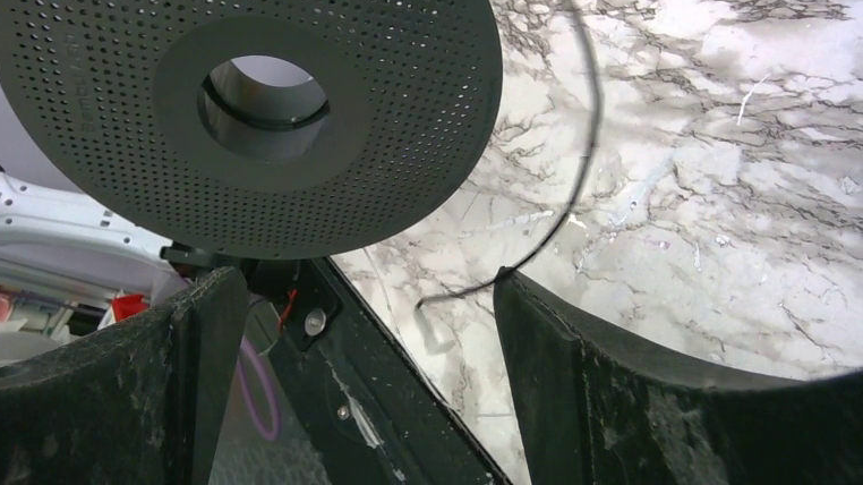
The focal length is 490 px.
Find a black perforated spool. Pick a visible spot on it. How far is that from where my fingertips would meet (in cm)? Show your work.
Where the fingertips would meet: pixel (368, 278), depth ≈ 14.9 cm
Black perforated spool: pixel (117, 17), depth ≈ 16.8 cm
Forward = object depth - fingertip depth = 16.8 - 14.9 = 1.9 cm
Right of the fingertips ≈ -8.8 cm
Down from the fingertips ≈ -8.8 cm
Total distance = √(forward² + right² + down²) = √(1.9² + (-8.8)² + (-8.8)²) = 12.6 cm
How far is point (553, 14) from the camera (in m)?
0.473
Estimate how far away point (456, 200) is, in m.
0.466
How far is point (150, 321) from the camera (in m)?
0.099
